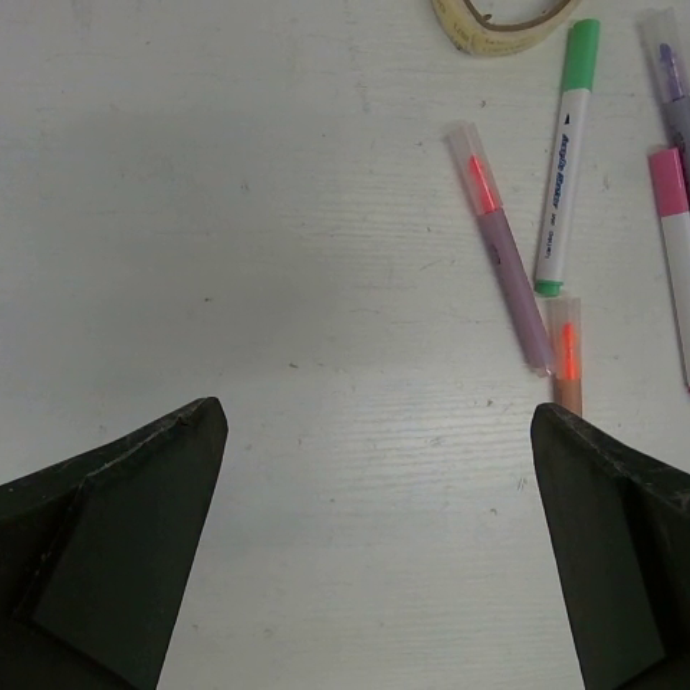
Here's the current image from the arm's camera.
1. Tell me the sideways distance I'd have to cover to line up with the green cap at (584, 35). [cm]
Right: 8.8 centimetres.
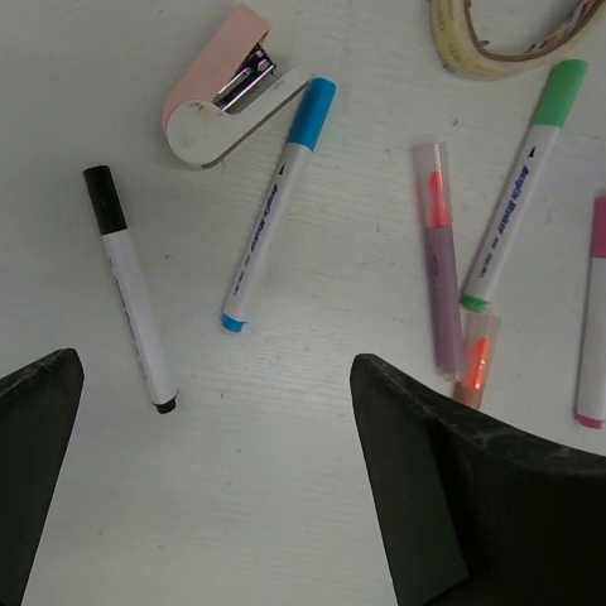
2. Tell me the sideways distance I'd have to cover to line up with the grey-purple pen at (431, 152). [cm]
Right: 9.8 centimetres.
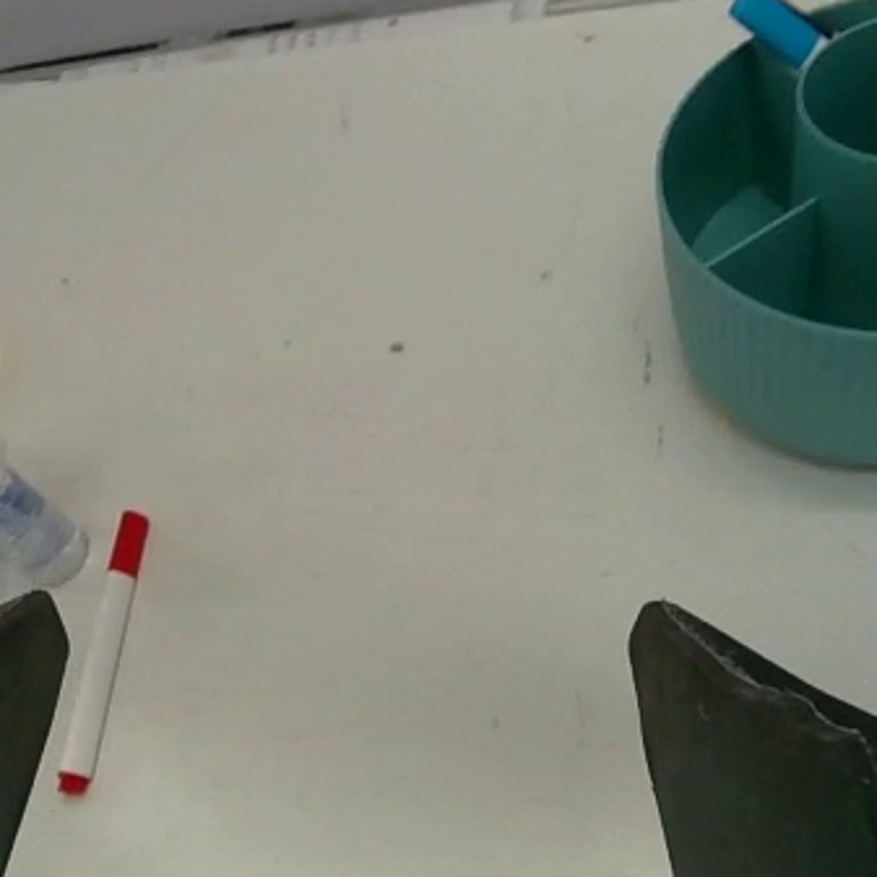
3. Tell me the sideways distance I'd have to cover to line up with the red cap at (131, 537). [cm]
Left: 10.8 centimetres.
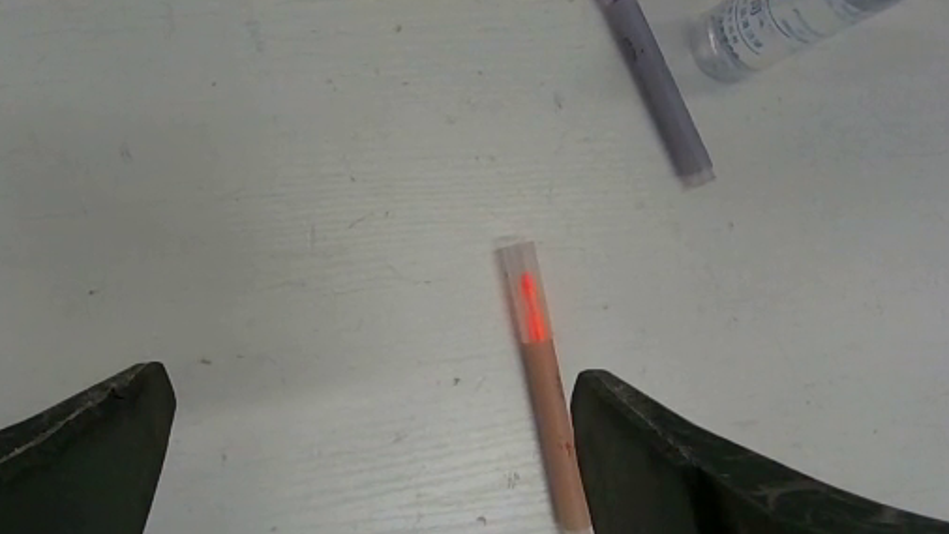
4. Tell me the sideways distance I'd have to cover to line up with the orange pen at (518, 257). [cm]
Right: 5.3 centimetres.
